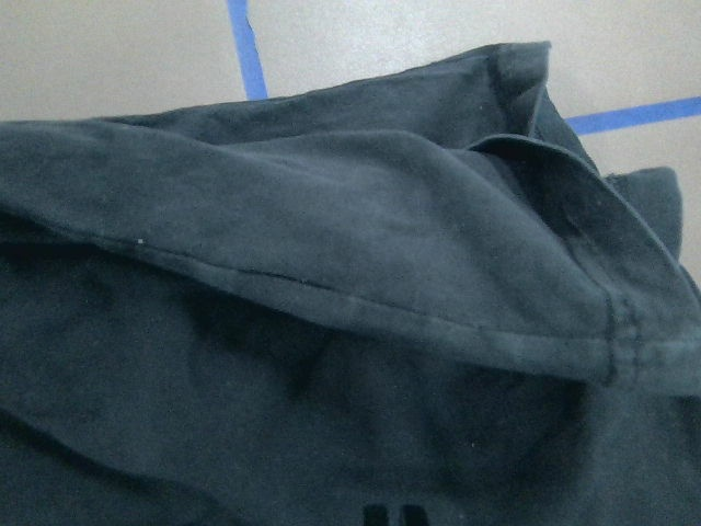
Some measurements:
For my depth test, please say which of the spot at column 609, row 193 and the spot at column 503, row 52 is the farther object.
spot at column 503, row 52

